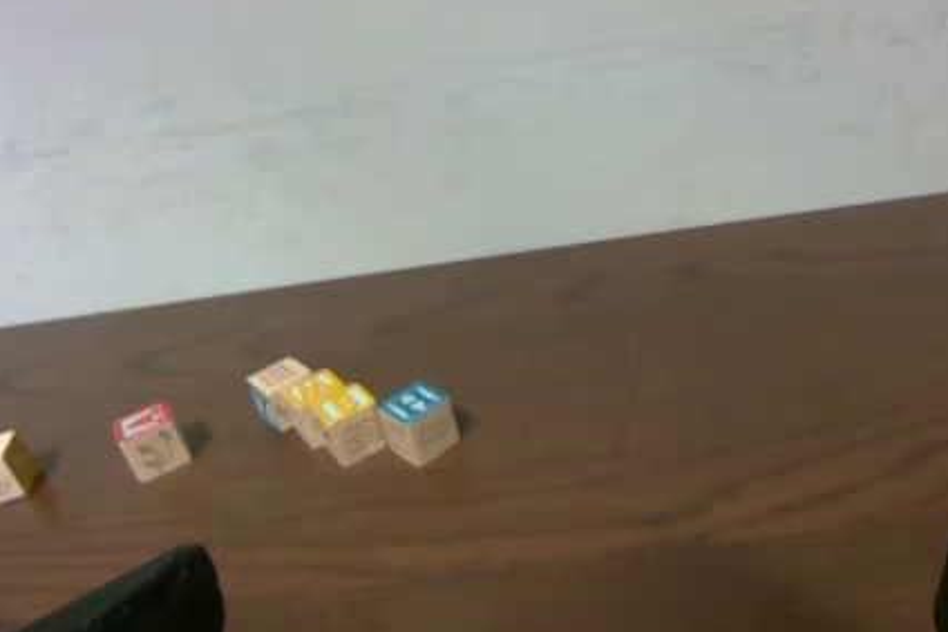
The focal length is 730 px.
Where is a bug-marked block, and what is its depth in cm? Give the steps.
Pixel: (419, 416)
Edges: (401, 390), (438, 454)
Span in pixels = √((438 − 401)² + (454 − 390)²) = 74 px
Real span ≈ 4.0 cm
Distance from the camera = focal length × real span ÷ span in pixels = 730 × 4.0 ÷ 74 = 39.5 cm
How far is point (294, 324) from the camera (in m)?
0.562
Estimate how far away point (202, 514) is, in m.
0.381
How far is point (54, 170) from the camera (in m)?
0.574
